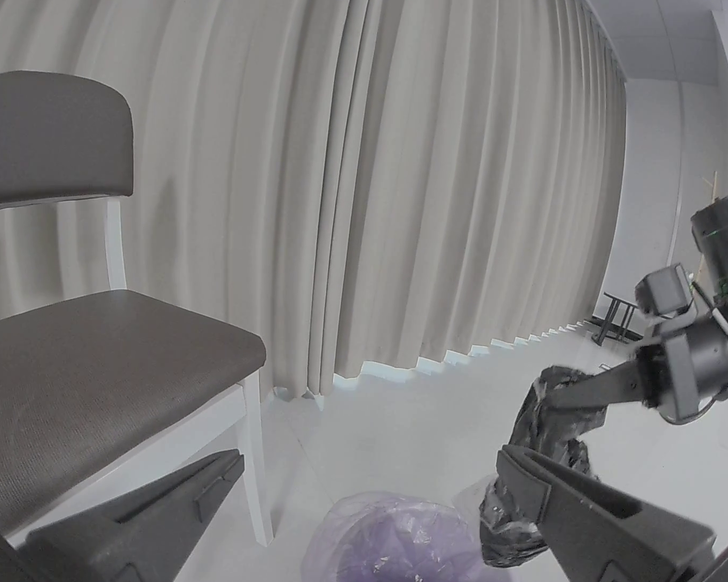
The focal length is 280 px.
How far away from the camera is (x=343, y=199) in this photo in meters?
0.74

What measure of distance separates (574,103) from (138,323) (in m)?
2.34

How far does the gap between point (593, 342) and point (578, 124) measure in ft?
5.58

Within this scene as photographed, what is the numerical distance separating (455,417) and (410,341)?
0.34 metres

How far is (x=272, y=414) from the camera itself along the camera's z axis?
762 mm

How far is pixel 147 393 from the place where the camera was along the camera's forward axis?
0.17 metres

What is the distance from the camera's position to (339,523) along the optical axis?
26.8 cm

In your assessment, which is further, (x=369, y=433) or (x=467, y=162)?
(x=467, y=162)

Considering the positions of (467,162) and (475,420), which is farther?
(467,162)

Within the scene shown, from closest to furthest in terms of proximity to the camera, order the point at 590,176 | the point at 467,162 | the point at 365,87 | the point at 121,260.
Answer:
1. the point at 121,260
2. the point at 365,87
3. the point at 467,162
4. the point at 590,176

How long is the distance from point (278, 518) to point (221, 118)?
94.0cm

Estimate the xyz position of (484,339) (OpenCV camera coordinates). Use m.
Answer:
(0.660, 0.254, 1.418)

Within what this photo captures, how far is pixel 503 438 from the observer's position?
769 millimetres

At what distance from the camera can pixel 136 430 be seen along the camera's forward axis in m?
0.15

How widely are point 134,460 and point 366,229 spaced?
2.609ft

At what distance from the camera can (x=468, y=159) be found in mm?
987

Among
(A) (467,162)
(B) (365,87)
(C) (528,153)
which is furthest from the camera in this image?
(C) (528,153)

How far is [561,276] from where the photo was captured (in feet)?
5.79

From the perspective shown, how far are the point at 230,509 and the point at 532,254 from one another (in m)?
1.71

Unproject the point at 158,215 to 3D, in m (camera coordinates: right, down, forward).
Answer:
(-0.509, -0.198, 0.581)

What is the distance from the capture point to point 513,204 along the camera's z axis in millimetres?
1224

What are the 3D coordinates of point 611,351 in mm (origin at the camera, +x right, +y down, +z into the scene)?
(2035, 447, 1742)

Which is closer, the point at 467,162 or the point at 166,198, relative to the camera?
the point at 166,198
